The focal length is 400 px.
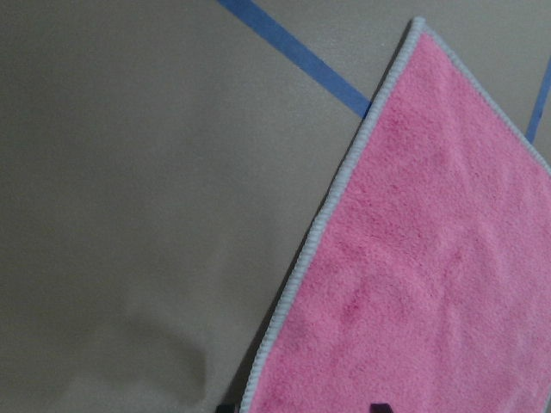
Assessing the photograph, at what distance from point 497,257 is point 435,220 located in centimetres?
6.3

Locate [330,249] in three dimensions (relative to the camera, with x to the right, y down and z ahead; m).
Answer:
(0.026, 0.020, 0.193)

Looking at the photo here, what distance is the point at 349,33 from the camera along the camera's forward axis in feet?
0.638

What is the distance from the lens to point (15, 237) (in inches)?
5.30

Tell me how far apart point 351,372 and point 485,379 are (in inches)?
4.36

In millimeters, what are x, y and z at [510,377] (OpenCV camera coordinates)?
(156, 112, 264)

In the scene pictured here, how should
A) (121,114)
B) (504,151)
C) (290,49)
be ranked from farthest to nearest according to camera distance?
1. (504,151)
2. (290,49)
3. (121,114)

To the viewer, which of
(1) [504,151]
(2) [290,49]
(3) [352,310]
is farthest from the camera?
(1) [504,151]

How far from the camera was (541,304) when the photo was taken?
277 millimetres

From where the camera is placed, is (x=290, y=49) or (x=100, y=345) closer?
(x=100, y=345)

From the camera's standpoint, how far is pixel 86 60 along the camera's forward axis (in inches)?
5.59

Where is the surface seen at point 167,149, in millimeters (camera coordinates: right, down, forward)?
(-42, -23, 157)

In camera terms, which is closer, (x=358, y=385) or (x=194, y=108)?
(x=194, y=108)

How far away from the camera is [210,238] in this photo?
6.57 inches

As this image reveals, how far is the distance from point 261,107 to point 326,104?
35 mm

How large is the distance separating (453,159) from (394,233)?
61 mm

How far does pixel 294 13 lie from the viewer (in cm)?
18.0

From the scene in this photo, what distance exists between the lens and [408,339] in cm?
21.8

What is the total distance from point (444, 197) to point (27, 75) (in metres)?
0.205

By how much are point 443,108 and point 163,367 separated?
19.7 centimetres

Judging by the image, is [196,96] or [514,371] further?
[514,371]

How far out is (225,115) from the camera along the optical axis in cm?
16.7

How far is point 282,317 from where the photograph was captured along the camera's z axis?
18.3 centimetres
